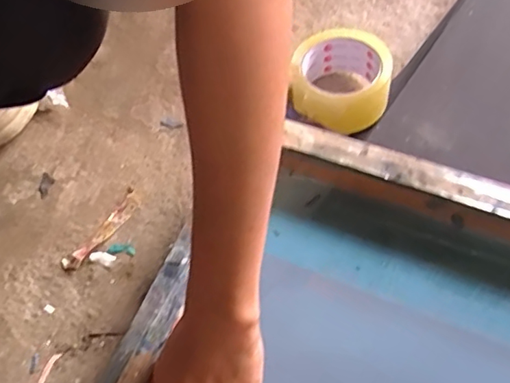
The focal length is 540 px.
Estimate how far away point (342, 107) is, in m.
0.52
